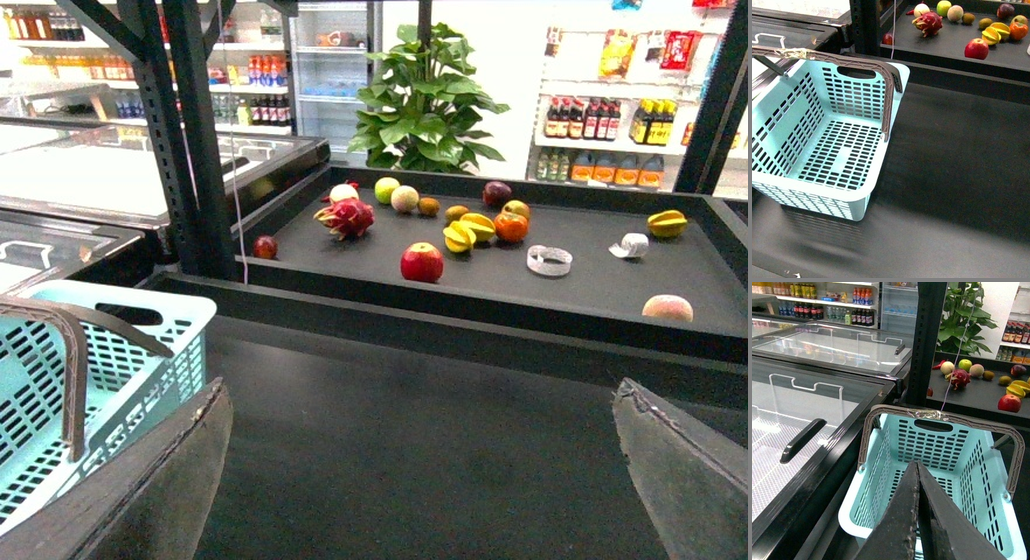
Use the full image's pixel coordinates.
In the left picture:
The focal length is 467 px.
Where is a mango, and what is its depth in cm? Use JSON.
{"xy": [666, 223], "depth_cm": 118.5}
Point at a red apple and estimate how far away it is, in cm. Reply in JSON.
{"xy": [421, 262], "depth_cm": 99.4}
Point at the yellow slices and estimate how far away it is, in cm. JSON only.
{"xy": [468, 231], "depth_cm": 114.1}
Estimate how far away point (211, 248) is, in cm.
91.6
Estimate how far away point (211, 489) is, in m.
0.09
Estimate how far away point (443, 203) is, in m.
1.44
